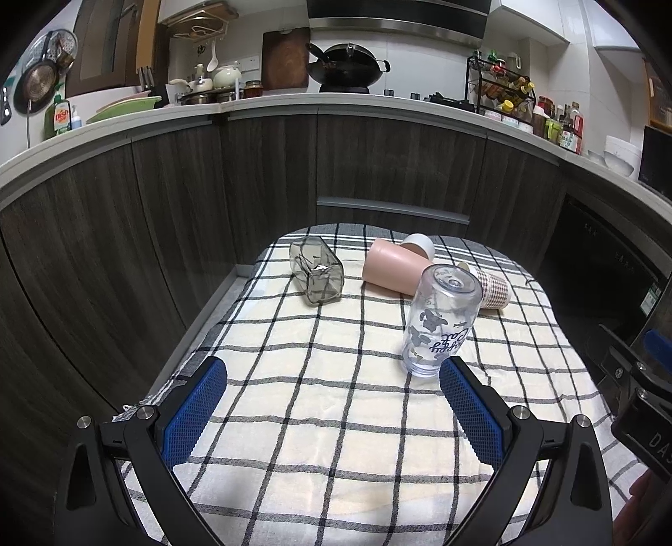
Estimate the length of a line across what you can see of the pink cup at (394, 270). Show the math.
True size ≈ 6.7 cm
Opposite edges: (387, 288), (404, 248)
Apparent size = √((404 − 387)² + (288 − 248)²) = 43 px
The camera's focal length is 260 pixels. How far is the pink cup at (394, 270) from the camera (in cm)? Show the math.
Distance from the camera = focal length × true size / apparent size = 260 × 6.7 / 43 = 40.5 cm
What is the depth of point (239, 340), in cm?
31.5
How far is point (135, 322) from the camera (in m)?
0.556
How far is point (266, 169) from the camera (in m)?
0.882
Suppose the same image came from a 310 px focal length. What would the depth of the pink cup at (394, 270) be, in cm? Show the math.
Distance from the camera = focal length × true size / apparent size = 310 × 6.7 / 43 = 48.3 cm
